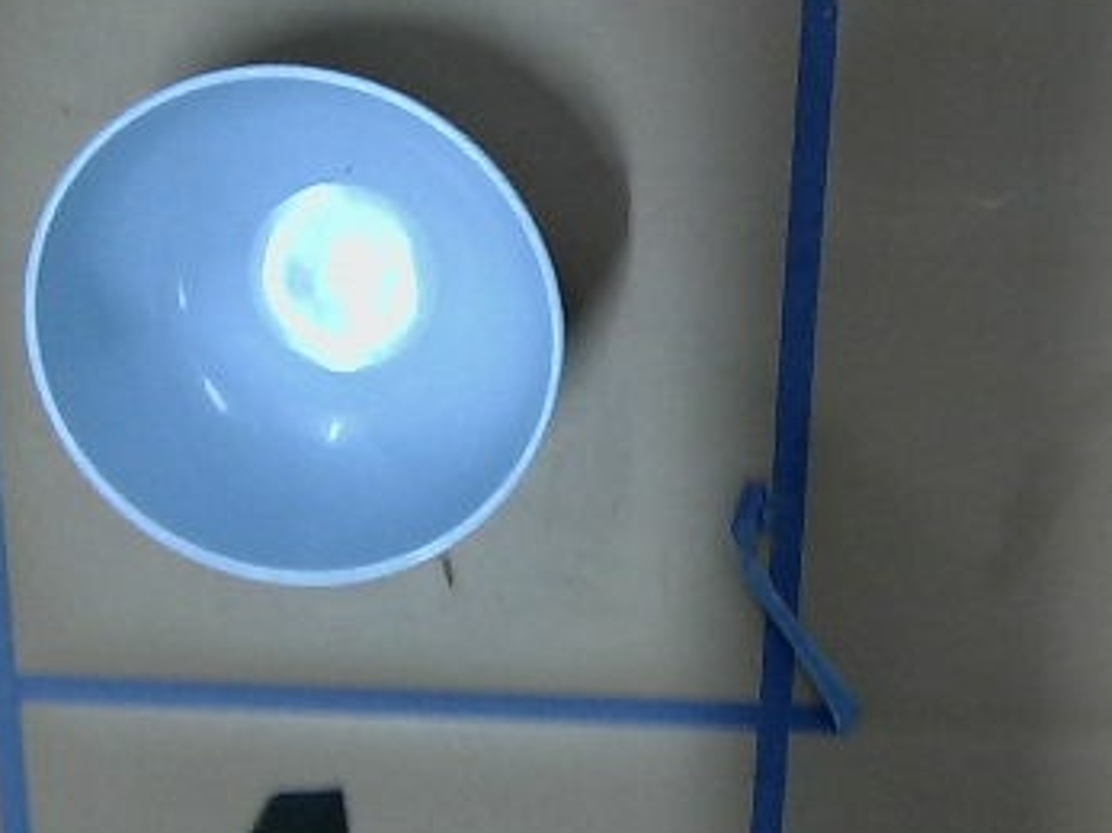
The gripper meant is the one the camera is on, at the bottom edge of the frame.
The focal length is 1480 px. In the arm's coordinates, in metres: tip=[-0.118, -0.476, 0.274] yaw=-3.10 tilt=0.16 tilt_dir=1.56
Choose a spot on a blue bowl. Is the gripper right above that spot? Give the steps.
Blue bowl: pixel (293, 302)
Going straight down, the gripper lands at: (748, 223)
Offset right in the picture ≈ -0.130 m
Offset up in the picture ≈ -0.022 m
Picture right, in the arm's axes = (cos(yaw), sin(yaw)) = (cos(-3.10), sin(-3.10)) = (-0.999, -0.042)
Picture up, in the arm's axes = (-sin(yaw), cos(yaw)) = (0.042, -0.999)
Move = offset right × picture right + offset up × picture up = -0.130 × (-0.999, -0.042) + (-0.022) × (0.042, -0.999) = (0.129, 0.027) m
New position = tip + move = (-0.118, -0.476) + (0.129, 0.027) = (0.011, -0.449) m
Length of the move = √(0.129² + 0.027²) = 0.132 m
Lined up (within 0.02 m)? 0.132 ≥ 0.02, so no
